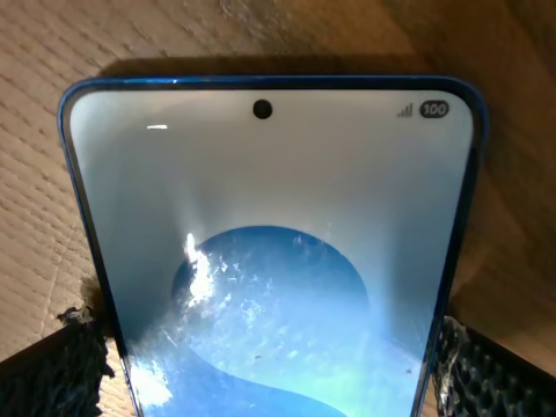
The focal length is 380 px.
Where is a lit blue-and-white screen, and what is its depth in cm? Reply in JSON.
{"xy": [272, 187], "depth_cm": 7.0}
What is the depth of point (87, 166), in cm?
7.1
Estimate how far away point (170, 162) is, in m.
0.069
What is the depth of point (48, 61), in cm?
7.3
